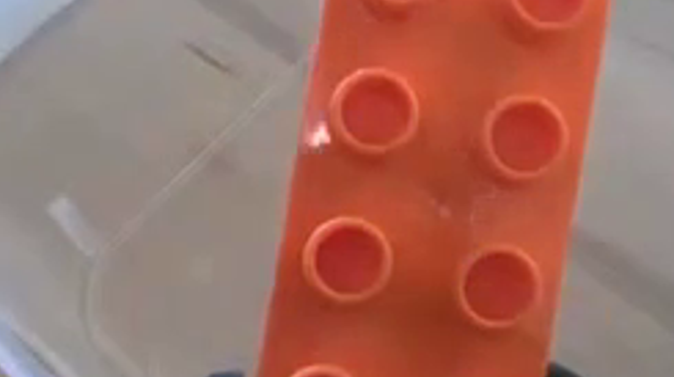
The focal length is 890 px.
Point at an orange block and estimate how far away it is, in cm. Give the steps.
Position in the image: (441, 320)
Edge pixels: (293, 177), (570, 227)
Size in pixels = sqrt((570 - 293)**2 + (227 - 177)**2) = 281 px
True size ~ 3.1 cm
Distance = focal length * true size / size in pixels = 890 * 3.1 / 281 = 9.8 cm
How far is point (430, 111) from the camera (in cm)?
9.9
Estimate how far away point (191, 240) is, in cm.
21.3
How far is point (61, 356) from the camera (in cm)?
20.5
